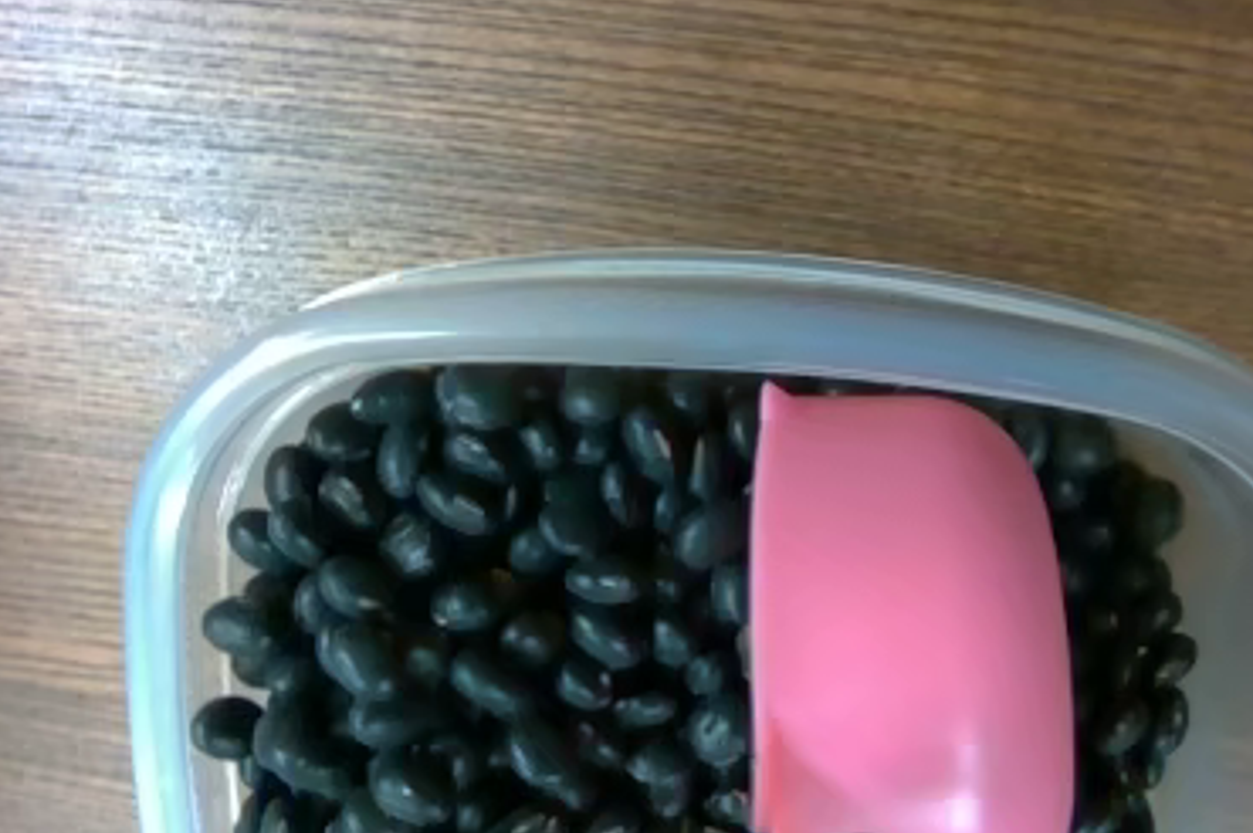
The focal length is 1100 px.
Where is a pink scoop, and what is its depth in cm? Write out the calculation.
Position in the image: (912, 719)
Endpoints: (753, 670), (1068, 670)
Apparent size = 1068 - 753 = 315 px
Real size ≈ 3.9 cm
Distance from the camera = focal length * real size / apparent size = 1100 * 3.9 / 315 = 13.6 cm
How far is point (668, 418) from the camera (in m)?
0.142
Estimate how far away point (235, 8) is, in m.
0.197
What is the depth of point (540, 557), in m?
0.143
